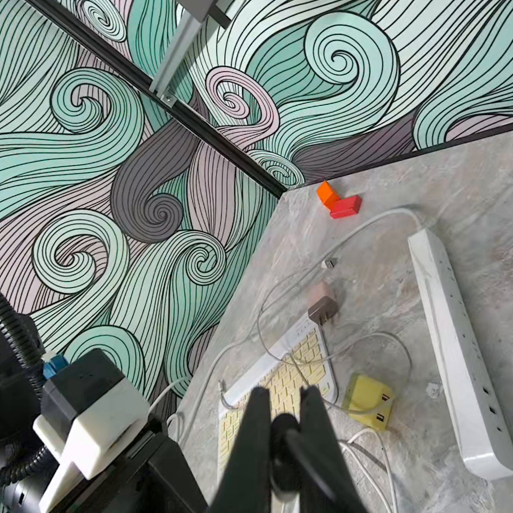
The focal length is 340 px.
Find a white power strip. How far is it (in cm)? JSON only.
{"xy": [482, 434], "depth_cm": 25.6}
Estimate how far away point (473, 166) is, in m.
0.44
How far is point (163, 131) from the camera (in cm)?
82.8
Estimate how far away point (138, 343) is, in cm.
76.0
